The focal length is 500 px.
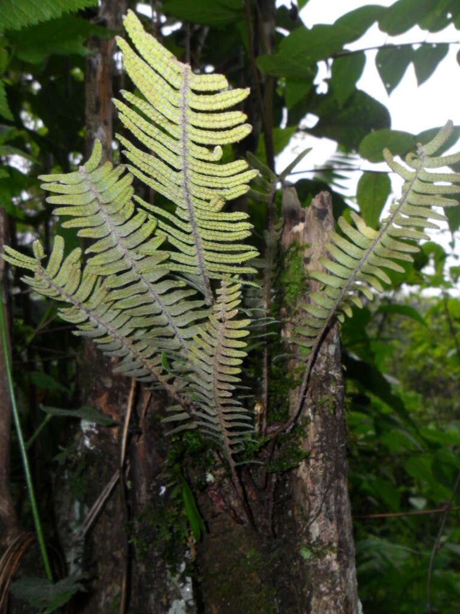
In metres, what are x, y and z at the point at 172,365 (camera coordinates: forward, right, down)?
(0.53, -0.06, 0.06)

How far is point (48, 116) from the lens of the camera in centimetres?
130

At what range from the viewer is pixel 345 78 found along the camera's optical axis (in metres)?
1.11

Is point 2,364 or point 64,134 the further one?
point 64,134

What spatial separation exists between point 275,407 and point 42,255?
1.21 ft

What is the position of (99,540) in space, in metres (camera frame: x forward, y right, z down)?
(0.74, -0.19, 0.34)

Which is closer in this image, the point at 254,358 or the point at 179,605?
the point at 179,605

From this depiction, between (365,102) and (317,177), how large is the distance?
500 millimetres

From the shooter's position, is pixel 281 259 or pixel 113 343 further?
pixel 281 259

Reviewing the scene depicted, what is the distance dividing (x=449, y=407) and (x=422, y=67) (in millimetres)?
4019

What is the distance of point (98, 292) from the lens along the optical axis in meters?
0.48

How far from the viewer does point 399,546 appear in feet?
4.73

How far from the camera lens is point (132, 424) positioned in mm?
741

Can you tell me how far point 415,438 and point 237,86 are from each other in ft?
3.55

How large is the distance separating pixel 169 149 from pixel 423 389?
4.69m

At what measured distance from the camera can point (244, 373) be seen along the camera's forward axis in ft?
2.19

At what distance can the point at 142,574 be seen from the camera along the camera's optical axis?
0.67 metres

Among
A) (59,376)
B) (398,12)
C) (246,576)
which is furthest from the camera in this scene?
(59,376)

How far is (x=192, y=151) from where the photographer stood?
1.18 ft

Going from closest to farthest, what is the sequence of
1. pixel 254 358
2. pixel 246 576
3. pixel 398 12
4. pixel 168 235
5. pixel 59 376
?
pixel 168 235, pixel 246 576, pixel 254 358, pixel 398 12, pixel 59 376

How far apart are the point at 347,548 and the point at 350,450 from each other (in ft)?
0.88

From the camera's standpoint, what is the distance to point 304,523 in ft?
1.98

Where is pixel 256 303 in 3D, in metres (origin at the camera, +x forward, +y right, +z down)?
(0.64, 0.03, 0.00)
